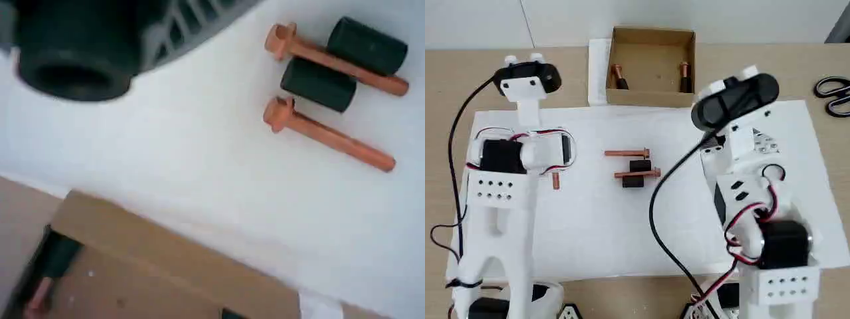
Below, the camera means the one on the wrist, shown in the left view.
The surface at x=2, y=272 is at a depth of 27.2 centimetres.
